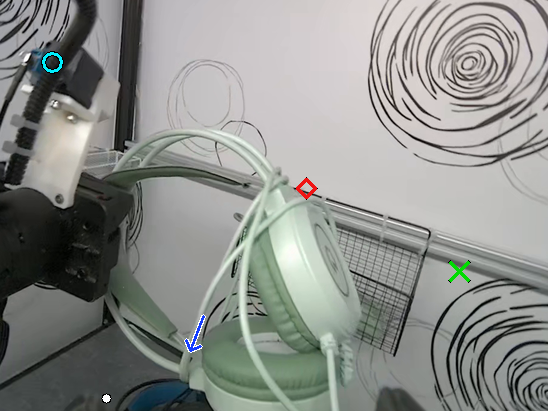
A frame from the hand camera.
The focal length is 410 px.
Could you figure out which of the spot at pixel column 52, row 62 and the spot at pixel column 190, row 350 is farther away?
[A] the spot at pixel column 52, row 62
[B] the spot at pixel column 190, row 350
B
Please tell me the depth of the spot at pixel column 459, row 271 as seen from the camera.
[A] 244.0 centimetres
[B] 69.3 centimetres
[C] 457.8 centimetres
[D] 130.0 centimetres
B
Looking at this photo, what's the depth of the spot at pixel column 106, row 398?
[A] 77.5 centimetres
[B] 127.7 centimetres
A
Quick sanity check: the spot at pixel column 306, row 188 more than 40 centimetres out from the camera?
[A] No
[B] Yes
B
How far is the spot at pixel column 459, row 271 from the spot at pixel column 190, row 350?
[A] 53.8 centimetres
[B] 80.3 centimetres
A
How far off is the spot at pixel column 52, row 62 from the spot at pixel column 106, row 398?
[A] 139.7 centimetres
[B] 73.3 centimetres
B
